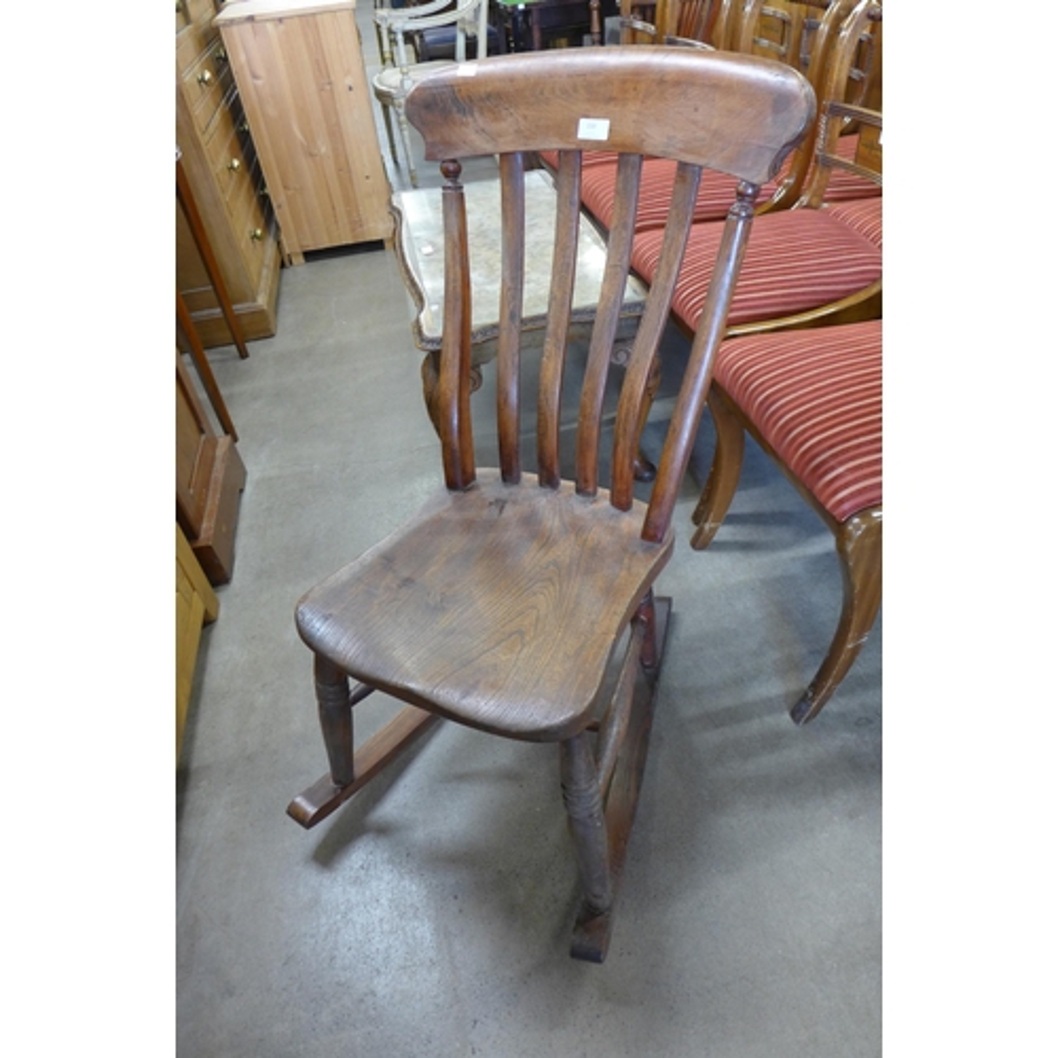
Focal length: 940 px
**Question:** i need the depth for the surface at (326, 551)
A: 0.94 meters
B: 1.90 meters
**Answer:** B: 1.90 meters

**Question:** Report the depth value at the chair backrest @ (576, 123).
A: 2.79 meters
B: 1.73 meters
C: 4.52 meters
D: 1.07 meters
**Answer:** D: 1.07 meters

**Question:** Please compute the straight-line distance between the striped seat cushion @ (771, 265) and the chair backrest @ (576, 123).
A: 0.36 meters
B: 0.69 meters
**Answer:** B: 0.69 meters

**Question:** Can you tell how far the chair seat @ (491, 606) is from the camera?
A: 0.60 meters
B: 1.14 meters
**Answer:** B: 1.14 meters

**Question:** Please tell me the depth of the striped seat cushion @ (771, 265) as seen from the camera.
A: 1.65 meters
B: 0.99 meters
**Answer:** A: 1.65 meters

